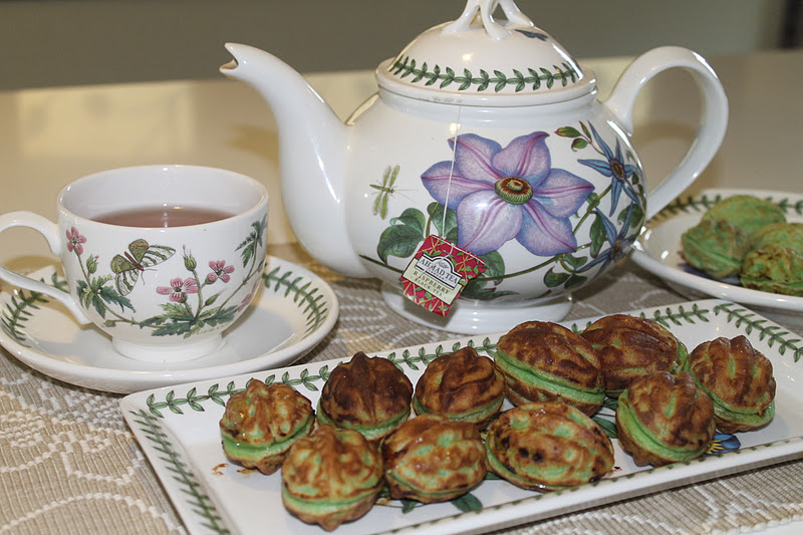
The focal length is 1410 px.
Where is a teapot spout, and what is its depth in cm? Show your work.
Location: (304, 156)
Edge pixels: (258, 49), (354, 276)
Size in the image = sqrt((354 - 258)**2 + (276 - 49)**2) = 246 px
True size ~ 12.7 cm
Depth = focal length * true size / size in the image = 1410 * 12.7 / 246 = 72.8 cm
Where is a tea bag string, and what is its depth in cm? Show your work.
Location: (450, 178)
Edge pixels: (449, 253), (458, 105)
Size in the image = sqrt((458 - 449)**2 + (253 - 105)**2) = 148 px
True size ~ 7.3 cm
Depth = focal length * true size / size in the image = 1410 * 7.3 / 148 = 69.5 cm
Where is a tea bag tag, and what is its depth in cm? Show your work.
Location: (439, 274)
Edge pixels: (411, 300), (467, 251)
Size in the image = sqrt((467 - 411)**2 + (300 - 251)**2) = 74 px
True size ~ 3.7 cm
Depth = focal length * true size / size in the image = 1410 * 3.7 / 74 = 70.5 cm
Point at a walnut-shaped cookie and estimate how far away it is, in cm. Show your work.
Location: (548, 447)
Edge pixels: (485, 441), (612, 453)
Size in the image = sqrt((612 - 485)**2 + (453 - 441)**2) = 128 px
True size ~ 5.3 cm
Depth = focal length * true size / size in the image = 1410 * 5.3 / 128 = 58.4 cm
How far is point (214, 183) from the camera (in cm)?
73.1
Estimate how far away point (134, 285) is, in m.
0.664
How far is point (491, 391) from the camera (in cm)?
62.0
